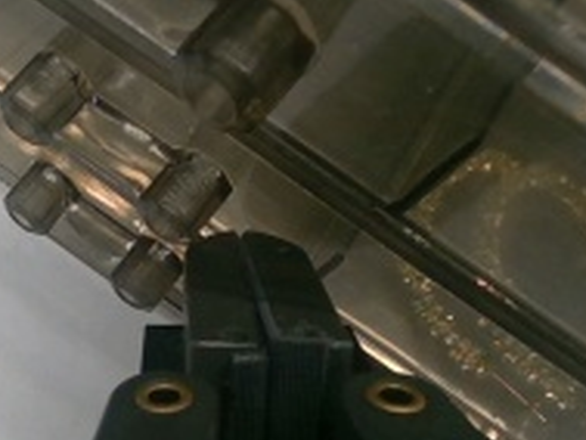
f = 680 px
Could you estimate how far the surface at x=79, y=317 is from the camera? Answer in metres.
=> 0.133 m.
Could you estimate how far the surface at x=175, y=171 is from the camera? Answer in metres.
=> 0.082 m.
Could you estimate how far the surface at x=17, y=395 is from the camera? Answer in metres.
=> 0.124 m.
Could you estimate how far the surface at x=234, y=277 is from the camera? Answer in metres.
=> 0.089 m.
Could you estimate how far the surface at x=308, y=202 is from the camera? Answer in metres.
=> 0.079 m.
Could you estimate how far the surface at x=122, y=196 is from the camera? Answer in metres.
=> 0.096 m.
